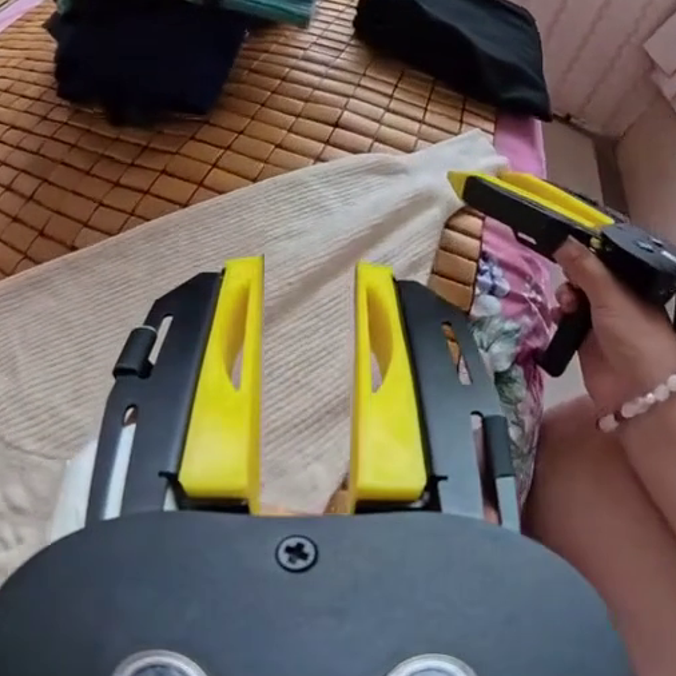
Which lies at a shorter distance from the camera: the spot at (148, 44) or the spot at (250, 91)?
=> spot at (148, 44)
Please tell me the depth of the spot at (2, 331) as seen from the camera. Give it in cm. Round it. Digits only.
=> 27
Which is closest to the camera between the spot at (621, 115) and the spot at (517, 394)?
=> spot at (517, 394)
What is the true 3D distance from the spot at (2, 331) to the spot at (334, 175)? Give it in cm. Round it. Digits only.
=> 38
